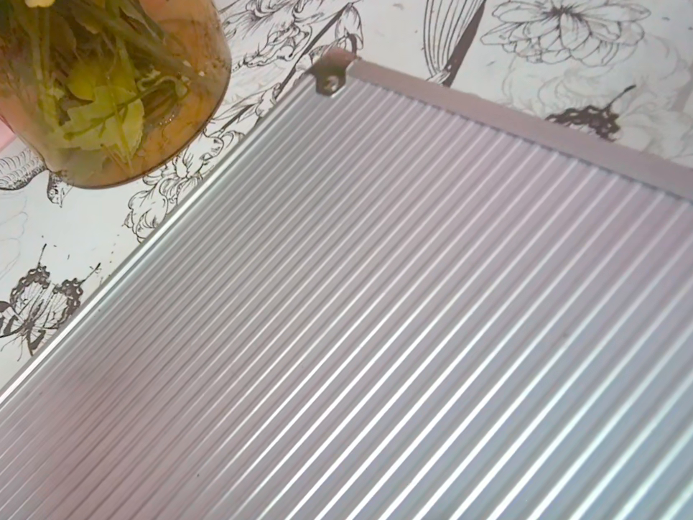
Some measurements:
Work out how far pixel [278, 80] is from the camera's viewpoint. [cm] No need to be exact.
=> Looks like 29cm.
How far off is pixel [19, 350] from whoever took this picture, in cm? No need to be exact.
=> 22cm.
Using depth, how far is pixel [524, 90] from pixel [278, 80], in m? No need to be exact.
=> I get 0.13m.
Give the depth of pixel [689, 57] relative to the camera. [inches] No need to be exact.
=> It's 10in away.
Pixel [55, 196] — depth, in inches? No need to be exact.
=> I'd estimate 11in.
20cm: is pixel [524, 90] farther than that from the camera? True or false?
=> True.
